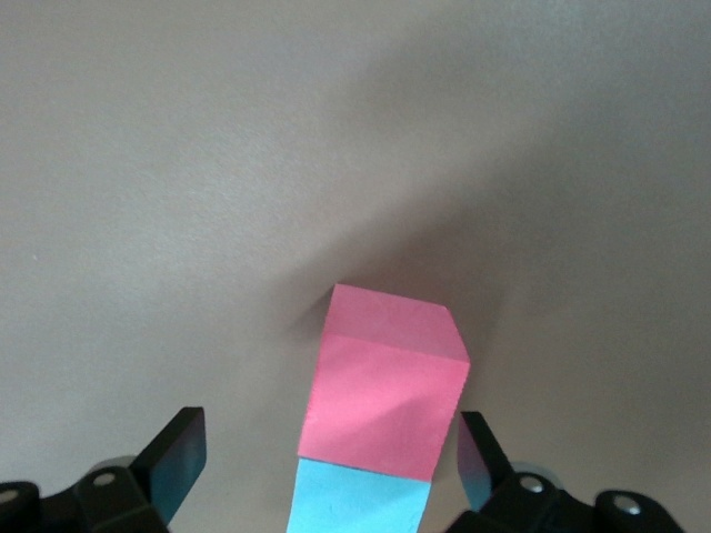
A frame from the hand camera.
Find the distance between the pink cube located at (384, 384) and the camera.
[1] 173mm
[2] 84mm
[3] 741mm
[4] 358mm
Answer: 1
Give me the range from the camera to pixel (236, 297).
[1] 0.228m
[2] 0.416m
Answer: 1
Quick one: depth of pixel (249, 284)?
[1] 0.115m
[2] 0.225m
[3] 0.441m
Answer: 2
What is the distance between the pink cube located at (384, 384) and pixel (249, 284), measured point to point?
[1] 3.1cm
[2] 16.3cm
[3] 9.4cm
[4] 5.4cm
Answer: 3
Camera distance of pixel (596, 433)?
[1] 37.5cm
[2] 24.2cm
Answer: 2
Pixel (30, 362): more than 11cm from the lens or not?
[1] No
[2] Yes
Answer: 2
